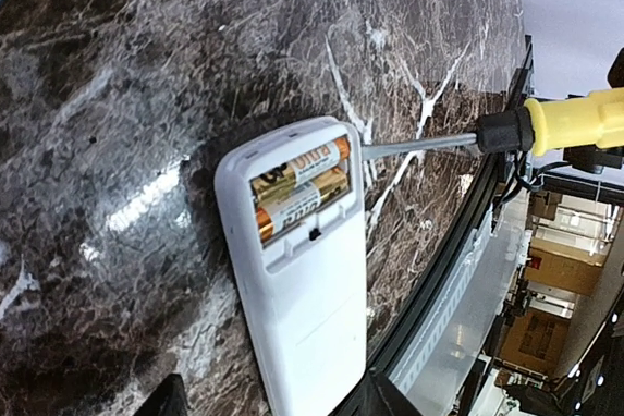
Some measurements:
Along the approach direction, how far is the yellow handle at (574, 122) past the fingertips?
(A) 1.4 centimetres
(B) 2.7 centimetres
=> B
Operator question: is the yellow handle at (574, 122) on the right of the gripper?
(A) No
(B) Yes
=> B
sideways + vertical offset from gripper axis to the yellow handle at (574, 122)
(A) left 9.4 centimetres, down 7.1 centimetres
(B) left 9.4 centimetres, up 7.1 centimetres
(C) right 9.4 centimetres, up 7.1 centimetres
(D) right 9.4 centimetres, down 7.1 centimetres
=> C
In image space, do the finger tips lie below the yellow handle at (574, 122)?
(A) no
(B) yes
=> B
